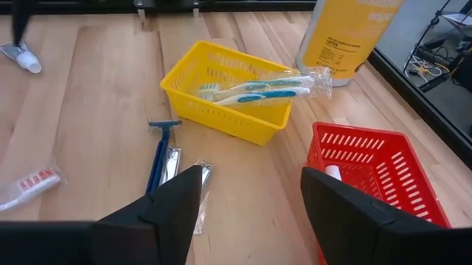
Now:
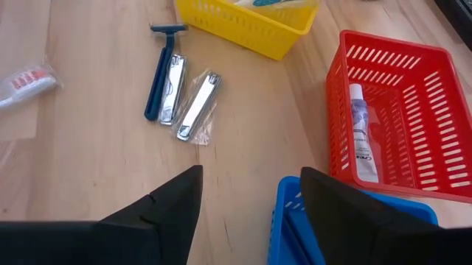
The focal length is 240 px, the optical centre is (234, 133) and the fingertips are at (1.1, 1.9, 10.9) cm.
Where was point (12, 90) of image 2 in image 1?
[19, 192]
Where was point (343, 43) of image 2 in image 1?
[316, 132]
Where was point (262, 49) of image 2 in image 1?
[247, 137]
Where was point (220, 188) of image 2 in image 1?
out of view
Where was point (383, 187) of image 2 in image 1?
out of view
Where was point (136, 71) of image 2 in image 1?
[135, 163]
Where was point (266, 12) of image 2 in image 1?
[248, 110]
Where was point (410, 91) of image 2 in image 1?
[382, 167]
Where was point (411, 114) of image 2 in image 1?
[385, 184]
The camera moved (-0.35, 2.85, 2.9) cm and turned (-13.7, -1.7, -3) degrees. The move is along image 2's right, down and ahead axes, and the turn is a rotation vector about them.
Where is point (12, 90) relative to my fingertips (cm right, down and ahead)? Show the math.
Match in image 1: (19, 192)
Lens distortion: small
With the camera's turn undone = (19, 192) rotated by (13.7, 1.7, 3) degrees = (35, 122)
Disparity in y = 122 - 90 = 32 px
Pixels from centre = 122 - 133 = -11 px
Depth = (focal length × move down - pixels from centre × move ahead) / disparity = (240 × 2.85 - (-11) × 2.9) / 32 = (684 - (-31.9)) / 32 = 715.9 / 32 = 22.4 cm
Right of the camera ≈ -21.0 cm
Down from the camera ≈ -4.0 cm
Offset = (right, down, depth) - fingertips = (-21.0, -4.0, 22.4) - (1.1, 1.9, 10.9) = (-22.1, -5.9, 11.5) cm
Would the fingertips close on that exact spot? no
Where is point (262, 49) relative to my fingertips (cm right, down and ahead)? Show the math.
Match in image 1: (247, 137)
Lens distortion: small
With the camera's turn undone = (247, 137) rotated by (13.7, 1.7, 3) degrees = (256, 80)
Disparity in y = 80 - 49 = 31 px
Pixels from centre = 80 - 133 = -53 px
Depth = (focal length × move down - pixels from centre × move ahead) / disparity = (240 × 2.85 - (-53) × 2.9) / 31 = (684 - (-153.7)) / 31 = 837.7 / 31 = 27.0 cm
Right of the camera = (x - centre x) × depth / focal length = (262 - 234) × 27.0 / 240 = 3.1 cm
Down from the camera = (y - centre y) × depth / focal length = (49 - 133) × 27.0 / 240 = -9.4 cm
Offset = (right, down, depth) - fingertips = (3.1, -9.4, 27.0) - (1.1, 1.9, 10.9) = (2.0, -11.3, 16.1) cm
Would the fingertips close on that exact spot? no
